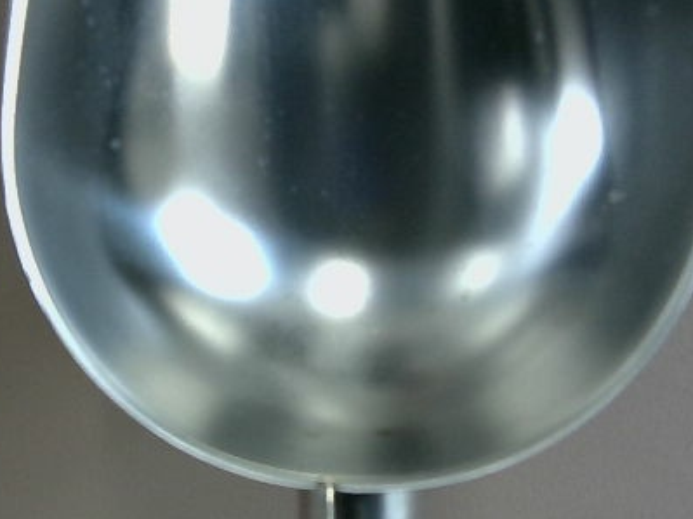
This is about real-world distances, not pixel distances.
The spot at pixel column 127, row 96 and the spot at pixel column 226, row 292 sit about 3.8 cm from each other.
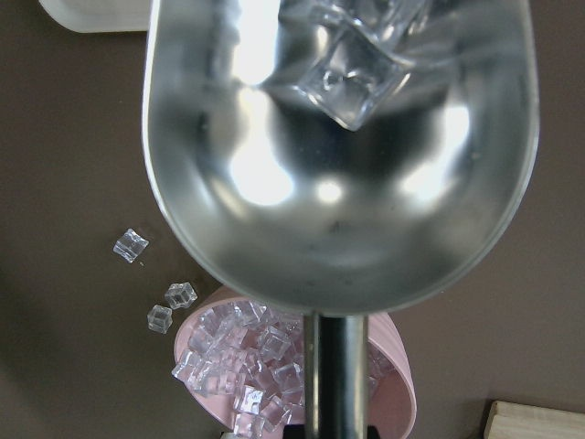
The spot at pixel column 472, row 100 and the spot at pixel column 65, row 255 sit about 48.9 cm from each other.
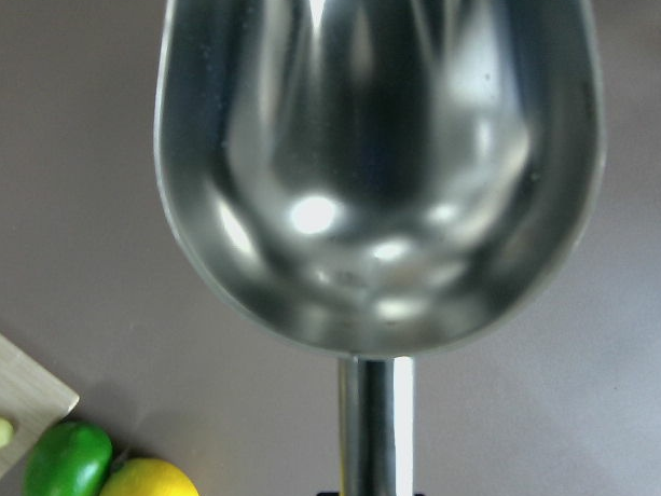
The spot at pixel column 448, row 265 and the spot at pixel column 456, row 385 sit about 25.7 cm from each other.
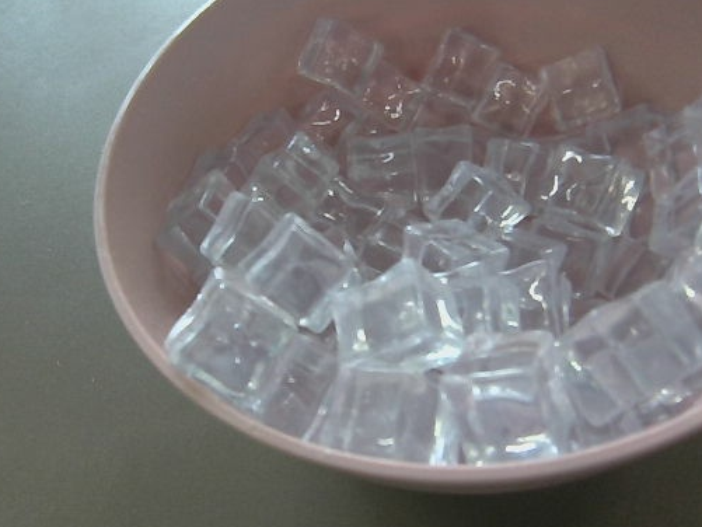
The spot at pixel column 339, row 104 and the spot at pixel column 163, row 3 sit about 21.8 cm from each other.
